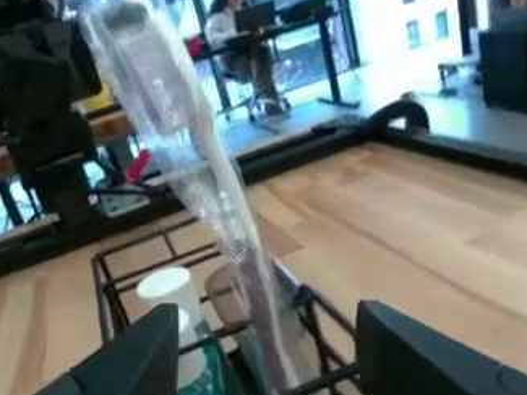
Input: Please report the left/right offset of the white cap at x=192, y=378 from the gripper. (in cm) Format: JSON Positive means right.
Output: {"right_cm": -2.3}
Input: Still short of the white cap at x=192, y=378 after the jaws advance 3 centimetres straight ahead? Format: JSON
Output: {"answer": true}
